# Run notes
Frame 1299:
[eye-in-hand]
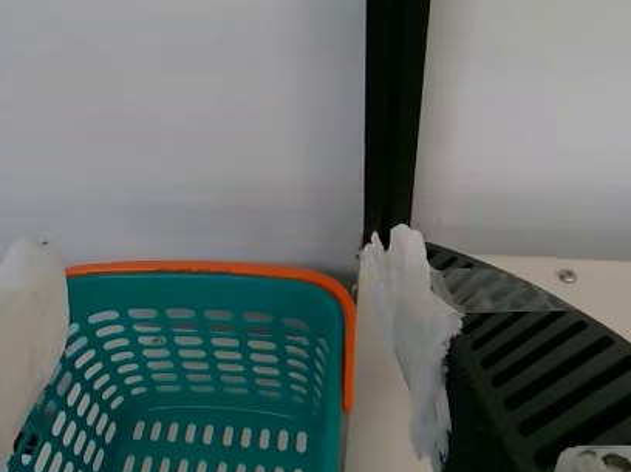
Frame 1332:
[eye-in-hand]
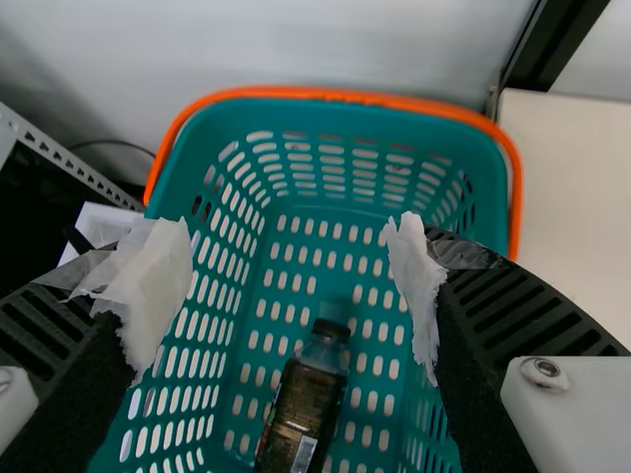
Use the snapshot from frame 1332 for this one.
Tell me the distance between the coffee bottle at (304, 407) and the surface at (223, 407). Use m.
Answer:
About 0.125 meters.
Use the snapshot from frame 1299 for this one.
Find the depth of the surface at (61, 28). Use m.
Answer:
About 0.470 meters.
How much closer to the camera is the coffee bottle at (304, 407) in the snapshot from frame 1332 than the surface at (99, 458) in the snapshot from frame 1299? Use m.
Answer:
0.174 meters.
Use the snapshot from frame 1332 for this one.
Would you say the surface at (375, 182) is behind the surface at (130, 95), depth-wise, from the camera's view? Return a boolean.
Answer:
False
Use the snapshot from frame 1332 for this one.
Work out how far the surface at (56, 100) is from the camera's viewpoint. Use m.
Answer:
About 0.724 meters.
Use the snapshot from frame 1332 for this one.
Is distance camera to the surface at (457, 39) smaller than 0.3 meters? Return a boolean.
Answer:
False
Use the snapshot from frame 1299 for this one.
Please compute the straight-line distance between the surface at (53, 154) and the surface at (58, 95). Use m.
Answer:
About 0.075 meters.
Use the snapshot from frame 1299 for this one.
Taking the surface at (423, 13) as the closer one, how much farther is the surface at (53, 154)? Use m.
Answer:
About 0.172 meters.
